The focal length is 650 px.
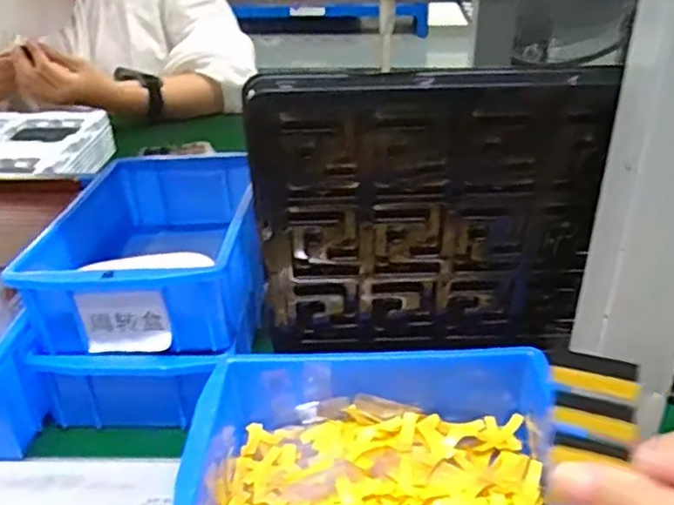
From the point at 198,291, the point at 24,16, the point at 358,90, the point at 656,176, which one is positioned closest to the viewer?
the point at 656,176

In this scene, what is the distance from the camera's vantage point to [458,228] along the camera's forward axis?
13.92 inches

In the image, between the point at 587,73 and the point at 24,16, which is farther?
the point at 24,16

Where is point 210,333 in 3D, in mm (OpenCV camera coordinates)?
(-77, 50, 400)

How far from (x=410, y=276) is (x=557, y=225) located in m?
0.086

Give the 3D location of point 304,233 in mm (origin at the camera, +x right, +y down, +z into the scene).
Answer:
(-18, -10, 355)

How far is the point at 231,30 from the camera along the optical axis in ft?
3.623

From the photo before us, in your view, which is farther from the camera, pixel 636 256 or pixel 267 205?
pixel 267 205

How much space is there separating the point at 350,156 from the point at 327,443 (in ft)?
0.565

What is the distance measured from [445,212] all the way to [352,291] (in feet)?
0.252

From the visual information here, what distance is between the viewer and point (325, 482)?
1.167 ft

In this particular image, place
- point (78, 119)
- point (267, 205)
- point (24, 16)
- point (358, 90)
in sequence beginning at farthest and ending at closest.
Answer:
point (24, 16), point (78, 119), point (267, 205), point (358, 90)

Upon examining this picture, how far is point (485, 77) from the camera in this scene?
0.294m

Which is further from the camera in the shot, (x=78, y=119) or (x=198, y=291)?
(x=78, y=119)

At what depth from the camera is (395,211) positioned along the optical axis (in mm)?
345

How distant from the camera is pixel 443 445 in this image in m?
0.377

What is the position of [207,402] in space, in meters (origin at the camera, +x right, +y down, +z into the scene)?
(-0.072, 0.084, 0.365)

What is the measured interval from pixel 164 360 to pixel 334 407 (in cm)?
10.9

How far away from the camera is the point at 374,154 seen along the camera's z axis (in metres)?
0.324

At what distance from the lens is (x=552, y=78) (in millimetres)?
294

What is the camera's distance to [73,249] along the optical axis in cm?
47.0

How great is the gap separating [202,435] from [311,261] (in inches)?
4.33

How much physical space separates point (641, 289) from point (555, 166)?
75mm
